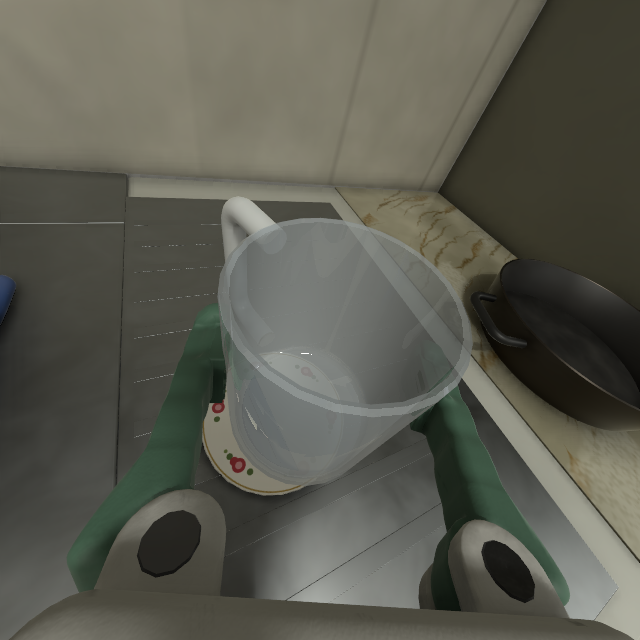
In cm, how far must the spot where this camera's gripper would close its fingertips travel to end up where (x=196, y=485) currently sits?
14.1

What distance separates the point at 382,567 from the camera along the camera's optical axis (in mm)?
176

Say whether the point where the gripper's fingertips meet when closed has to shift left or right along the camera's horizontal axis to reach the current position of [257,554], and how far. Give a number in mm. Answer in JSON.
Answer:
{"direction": "left", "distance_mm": 41}

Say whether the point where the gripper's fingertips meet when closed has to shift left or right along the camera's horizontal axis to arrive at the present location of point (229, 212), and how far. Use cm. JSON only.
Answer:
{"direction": "left", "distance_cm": 4.2}

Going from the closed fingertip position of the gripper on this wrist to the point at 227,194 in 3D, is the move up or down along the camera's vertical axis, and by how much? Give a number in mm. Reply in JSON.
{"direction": "up", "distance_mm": 224}

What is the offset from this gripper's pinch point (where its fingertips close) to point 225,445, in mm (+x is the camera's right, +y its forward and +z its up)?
(-71, 57, -78)

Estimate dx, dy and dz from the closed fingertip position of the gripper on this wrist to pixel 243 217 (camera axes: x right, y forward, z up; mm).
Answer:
(-34, -23, 58)

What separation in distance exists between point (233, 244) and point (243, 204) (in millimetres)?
27

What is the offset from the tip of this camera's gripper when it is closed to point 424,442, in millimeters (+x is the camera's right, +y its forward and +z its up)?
(94, 103, -98)

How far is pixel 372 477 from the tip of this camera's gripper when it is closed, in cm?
14.1

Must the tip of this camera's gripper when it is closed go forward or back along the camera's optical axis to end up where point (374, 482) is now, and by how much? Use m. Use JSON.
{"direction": "forward", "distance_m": 0.073}

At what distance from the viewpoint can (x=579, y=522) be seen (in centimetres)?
22.9

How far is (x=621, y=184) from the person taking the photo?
396mm

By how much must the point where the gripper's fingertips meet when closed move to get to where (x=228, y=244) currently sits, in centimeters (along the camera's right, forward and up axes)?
(-4.9, 0.1, 5.3)

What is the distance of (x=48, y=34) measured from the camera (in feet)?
0.931

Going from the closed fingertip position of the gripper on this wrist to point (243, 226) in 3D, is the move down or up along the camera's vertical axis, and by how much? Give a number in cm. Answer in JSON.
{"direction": "up", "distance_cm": 5.5}

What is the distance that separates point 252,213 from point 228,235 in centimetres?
2.8

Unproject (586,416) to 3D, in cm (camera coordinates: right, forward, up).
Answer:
(28.7, 28.2, -10.4)

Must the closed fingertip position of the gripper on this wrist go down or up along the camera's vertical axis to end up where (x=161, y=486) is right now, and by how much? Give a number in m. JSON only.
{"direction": "down", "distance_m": 0.020}
